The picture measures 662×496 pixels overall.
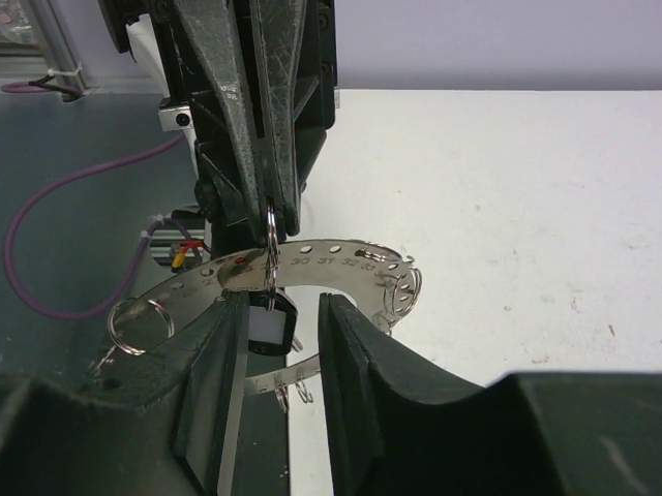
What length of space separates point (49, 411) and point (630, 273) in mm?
627

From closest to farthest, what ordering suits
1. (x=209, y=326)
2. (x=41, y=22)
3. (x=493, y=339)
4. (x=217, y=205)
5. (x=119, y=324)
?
(x=209, y=326)
(x=119, y=324)
(x=217, y=205)
(x=493, y=339)
(x=41, y=22)

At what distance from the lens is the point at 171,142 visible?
579 millimetres

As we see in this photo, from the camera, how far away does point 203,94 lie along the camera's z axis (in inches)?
6.78

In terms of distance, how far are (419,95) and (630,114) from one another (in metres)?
0.316

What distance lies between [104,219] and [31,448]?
53.5 centimetres

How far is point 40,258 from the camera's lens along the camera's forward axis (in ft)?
1.537

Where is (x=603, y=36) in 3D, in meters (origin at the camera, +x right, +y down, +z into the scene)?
(0.390, -0.304, 0.675)

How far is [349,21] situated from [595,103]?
15.63 inches

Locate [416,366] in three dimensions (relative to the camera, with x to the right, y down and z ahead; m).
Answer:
(0.016, 0.023, 0.089)

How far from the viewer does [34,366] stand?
1.332ft

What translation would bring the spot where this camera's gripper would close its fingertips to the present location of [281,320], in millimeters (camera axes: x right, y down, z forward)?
(-1, 7, 3)

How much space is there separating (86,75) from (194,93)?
0.567 meters

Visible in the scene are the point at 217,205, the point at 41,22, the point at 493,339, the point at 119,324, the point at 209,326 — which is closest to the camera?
the point at 209,326

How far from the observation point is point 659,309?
1.705 ft

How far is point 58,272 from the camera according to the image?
1.518 ft

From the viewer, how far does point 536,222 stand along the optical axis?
57.0 cm

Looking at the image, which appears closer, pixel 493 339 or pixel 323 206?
pixel 493 339

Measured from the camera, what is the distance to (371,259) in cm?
15.9

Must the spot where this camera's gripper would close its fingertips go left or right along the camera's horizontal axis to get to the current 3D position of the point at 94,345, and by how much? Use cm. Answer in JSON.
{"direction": "left", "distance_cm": 21.8}

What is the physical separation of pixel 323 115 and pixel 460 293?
0.359 m

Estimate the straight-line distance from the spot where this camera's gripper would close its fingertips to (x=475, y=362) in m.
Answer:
0.364

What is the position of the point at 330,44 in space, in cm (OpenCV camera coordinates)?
(0.0, -8.3, 18.4)

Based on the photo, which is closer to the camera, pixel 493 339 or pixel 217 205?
pixel 217 205

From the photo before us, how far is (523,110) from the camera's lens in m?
0.686

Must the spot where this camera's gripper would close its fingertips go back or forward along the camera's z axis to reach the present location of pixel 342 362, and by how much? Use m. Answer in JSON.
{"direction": "back", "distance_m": 0.050}

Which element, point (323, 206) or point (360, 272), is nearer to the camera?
point (360, 272)
